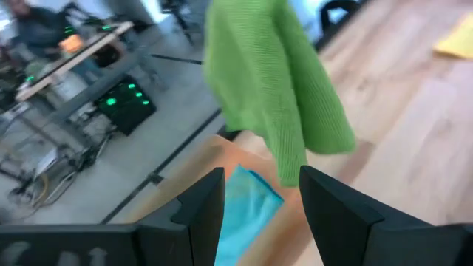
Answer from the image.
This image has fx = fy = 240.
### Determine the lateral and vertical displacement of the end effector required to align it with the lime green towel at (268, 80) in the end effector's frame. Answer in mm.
Right: 10 millimetres, up: 35 millimetres

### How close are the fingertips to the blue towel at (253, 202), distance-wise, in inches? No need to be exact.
9 inches

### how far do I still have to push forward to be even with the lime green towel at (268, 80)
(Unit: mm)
70 millimetres

